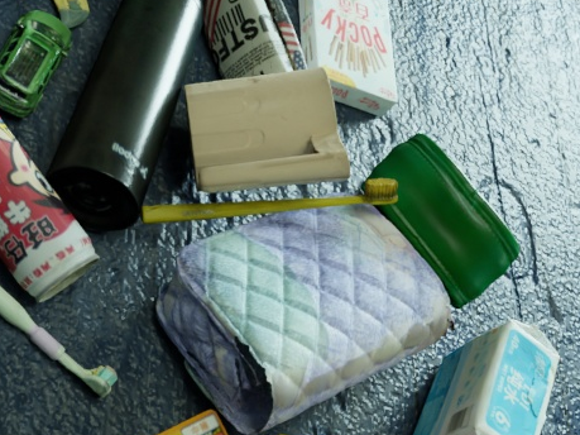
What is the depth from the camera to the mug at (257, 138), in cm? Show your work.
Edges: (190, 140), (337, 122)
True size parallel to the image plane ≈ 10.6 cm
Apparent size = √((337 − 190)² + (140 − 122)²) = 148 px
Focal length ≈ 1160 px
Distance from the camera = focal length × true size ÷ apparent size = 1160 × 10.6 ÷ 148 = 83.1 cm
